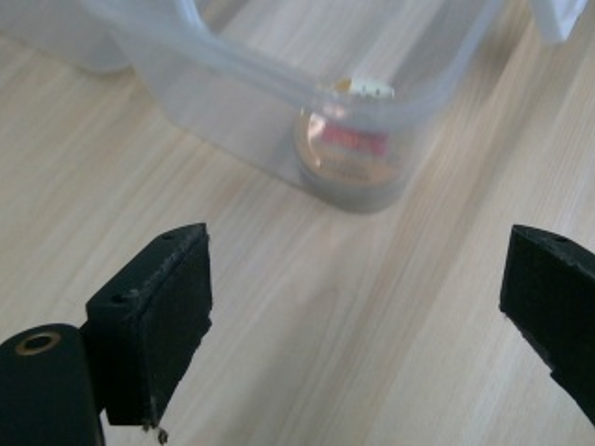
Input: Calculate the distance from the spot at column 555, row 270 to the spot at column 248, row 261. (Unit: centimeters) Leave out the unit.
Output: 17.0
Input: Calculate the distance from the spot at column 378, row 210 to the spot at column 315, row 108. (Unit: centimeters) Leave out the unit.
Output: 9.7
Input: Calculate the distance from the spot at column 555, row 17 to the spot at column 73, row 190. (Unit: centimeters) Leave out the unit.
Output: 28.8
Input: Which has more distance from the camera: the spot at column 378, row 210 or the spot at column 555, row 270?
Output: spot at column 378, row 210
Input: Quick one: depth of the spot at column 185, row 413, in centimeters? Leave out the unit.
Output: 20.0
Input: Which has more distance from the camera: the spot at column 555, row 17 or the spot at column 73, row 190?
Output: spot at column 73, row 190
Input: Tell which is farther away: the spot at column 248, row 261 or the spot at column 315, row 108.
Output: spot at column 248, row 261
